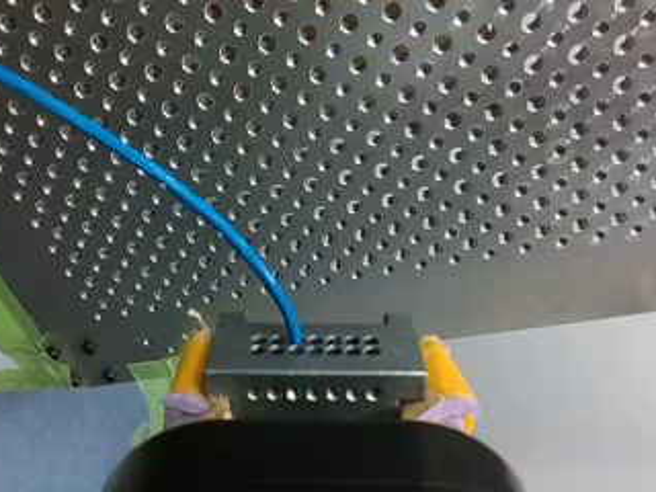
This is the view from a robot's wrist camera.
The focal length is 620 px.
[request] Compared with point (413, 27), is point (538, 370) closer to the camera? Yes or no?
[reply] No.
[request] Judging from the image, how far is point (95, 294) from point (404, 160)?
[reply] That's roughly 0.222 metres.
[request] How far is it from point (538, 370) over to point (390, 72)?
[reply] Straight line: 0.257 metres.
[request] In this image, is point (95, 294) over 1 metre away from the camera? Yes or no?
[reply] No.
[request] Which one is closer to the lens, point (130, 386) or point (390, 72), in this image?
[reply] I'd say point (390, 72).
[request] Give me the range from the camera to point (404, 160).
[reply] 0.335 metres or so.
